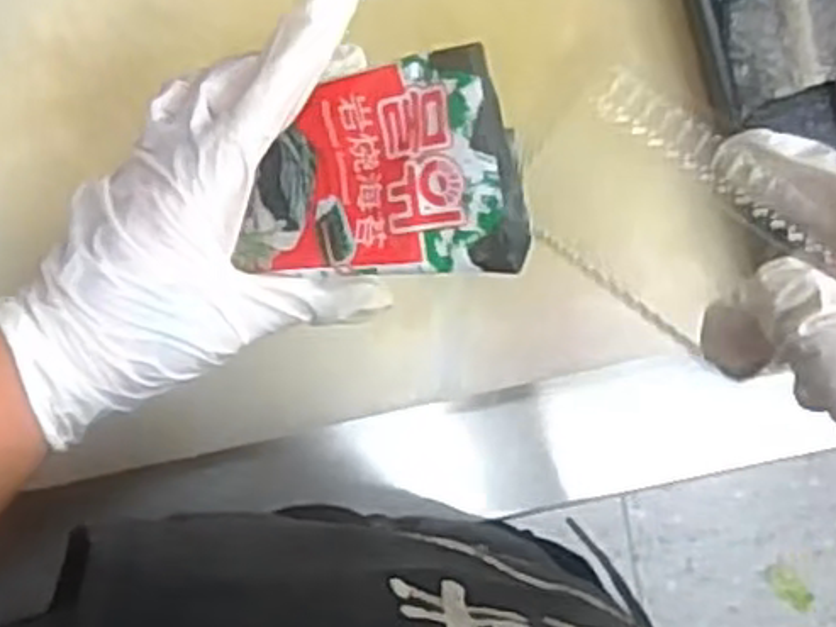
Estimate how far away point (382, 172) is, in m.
0.357
